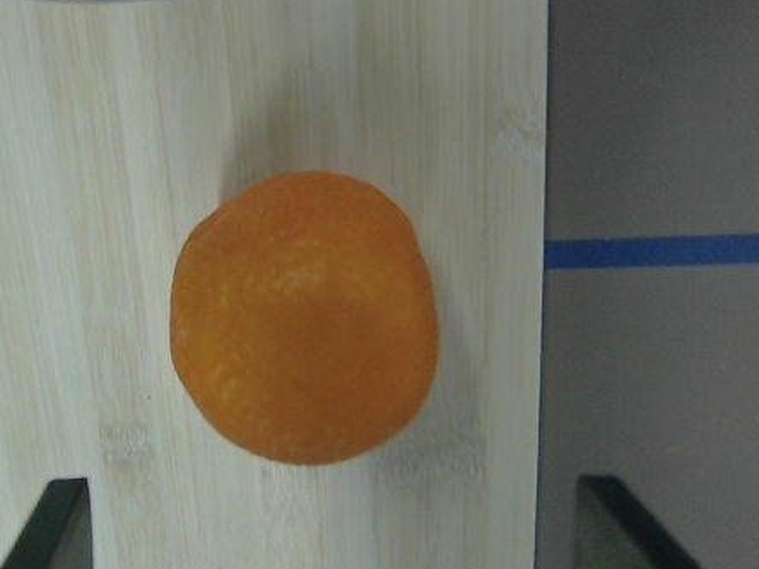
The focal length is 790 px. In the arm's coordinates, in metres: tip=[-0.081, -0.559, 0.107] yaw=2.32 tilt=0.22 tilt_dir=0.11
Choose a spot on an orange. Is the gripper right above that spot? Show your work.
Orange: at (306, 318)
Going straight down, the gripper lands at: (333, 424)
Offset right in the picture ≈ -0.006 m
Offset up in the picture ≈ 0.026 m
Picture right, in the arm's axes = (cos(yaw), sin(yaw)) = (cos(2.32), sin(2.32)) = (-0.681, 0.732)
Picture up, in the arm's axes = (-sin(yaw), cos(yaw)) = (-0.732, -0.681)
Move = offset right × picture right + offset up × picture up = -0.006 × (-0.681, 0.732) + 0.026 × (-0.732, -0.681) = (-0.015, -0.022) m
Goal = tip + move = (-0.081, -0.559) + (-0.015, -0.022) = (-0.096, -0.581) m
Length of the move = √((-0.015)² + (-0.022)²) = 0.027 m
Lined up (within 0.02 m)? 0.027 ≥ 0.02, so no
